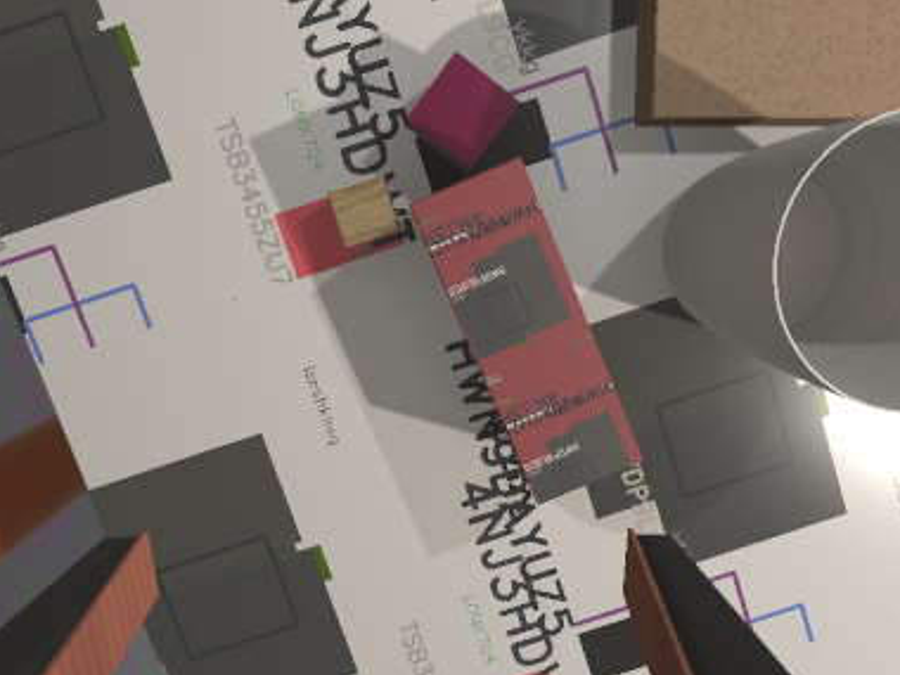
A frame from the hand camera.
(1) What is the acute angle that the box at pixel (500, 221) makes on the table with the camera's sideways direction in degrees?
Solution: approximately 67°
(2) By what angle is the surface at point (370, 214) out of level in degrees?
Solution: approximately 0°
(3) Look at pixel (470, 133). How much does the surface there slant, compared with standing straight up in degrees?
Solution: approximately 90°
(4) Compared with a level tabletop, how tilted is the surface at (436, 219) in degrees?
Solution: approximately 0°
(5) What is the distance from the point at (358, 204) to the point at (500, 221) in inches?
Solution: approximately 3in
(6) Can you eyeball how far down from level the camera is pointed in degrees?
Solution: approximately 80°
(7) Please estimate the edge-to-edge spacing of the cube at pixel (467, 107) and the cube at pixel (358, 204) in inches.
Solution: approximately 1in
